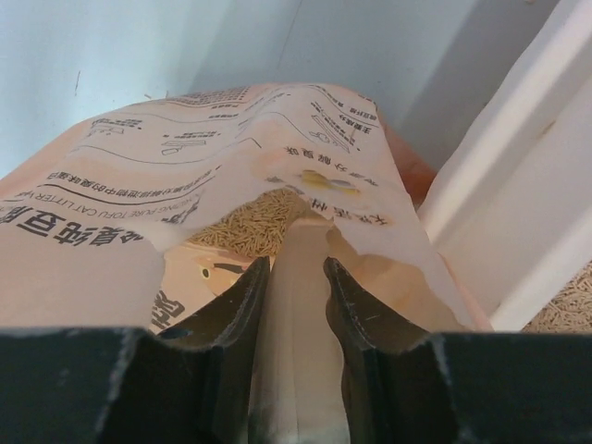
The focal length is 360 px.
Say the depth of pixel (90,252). 11.8 cm
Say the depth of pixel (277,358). 9.9 cm
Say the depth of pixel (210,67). 30.6 cm
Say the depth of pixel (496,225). 15.4 cm
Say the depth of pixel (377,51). 26.0 cm
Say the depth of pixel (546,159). 14.5 cm
